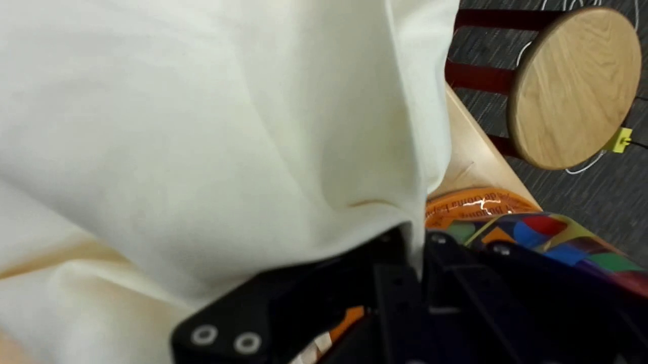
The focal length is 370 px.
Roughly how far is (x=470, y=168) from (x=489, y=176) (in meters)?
0.026

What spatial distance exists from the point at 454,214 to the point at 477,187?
42 mm

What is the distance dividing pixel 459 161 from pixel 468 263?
0.807 ft

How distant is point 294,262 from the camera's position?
4.36 inches

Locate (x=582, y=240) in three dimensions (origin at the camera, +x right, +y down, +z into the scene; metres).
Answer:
(0.173, 0.039, 0.248)

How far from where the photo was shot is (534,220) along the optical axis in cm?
29.2

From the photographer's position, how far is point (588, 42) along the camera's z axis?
2.366ft

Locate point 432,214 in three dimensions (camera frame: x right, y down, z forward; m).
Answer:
(0.096, 0.028, 0.330)

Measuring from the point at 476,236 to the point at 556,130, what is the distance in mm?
612

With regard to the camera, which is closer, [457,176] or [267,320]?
[267,320]

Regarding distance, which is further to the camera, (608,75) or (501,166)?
(608,75)

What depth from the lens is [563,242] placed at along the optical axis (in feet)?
0.821

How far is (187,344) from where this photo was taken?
0.079 metres

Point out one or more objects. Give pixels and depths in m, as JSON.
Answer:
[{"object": "round wooden stool", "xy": [577, 91], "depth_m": 0.756}]

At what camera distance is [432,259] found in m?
0.117

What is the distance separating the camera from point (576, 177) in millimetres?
1721

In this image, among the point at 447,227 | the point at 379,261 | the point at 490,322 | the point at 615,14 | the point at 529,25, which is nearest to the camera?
the point at 490,322

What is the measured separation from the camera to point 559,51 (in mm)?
709
